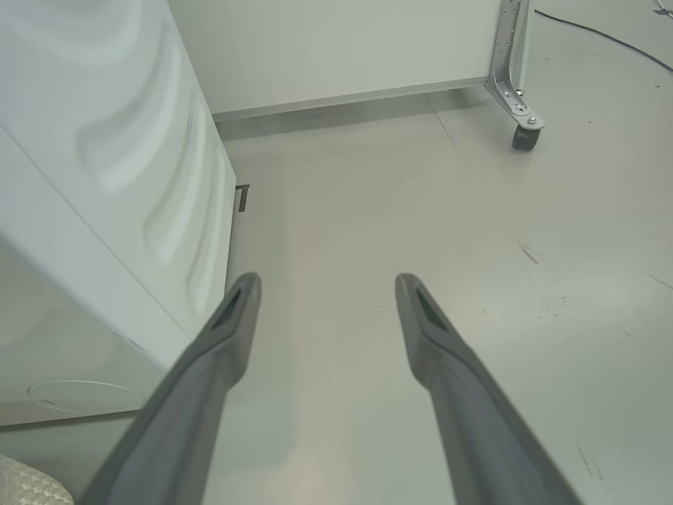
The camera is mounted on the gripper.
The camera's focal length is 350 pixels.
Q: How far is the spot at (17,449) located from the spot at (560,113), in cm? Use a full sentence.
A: The spot at (560,113) lies at a distance from the spot at (17,449) of about 106.9 cm.
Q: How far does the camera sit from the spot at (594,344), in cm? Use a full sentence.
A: The depth of the spot at (594,344) is 41.0 cm.
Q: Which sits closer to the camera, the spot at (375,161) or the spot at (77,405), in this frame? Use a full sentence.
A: In the depth comparison of the spot at (375,161) and the spot at (77,405), the closer one is the spot at (77,405).
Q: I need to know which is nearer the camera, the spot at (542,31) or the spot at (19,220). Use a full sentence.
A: Comparing the spot at (542,31) and the spot at (19,220), the smaller distance from the camera belongs to the spot at (19,220).
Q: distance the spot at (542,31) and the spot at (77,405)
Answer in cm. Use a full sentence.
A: As the crow flies, the spot at (542,31) to the spot at (77,405) is 138.8 cm.
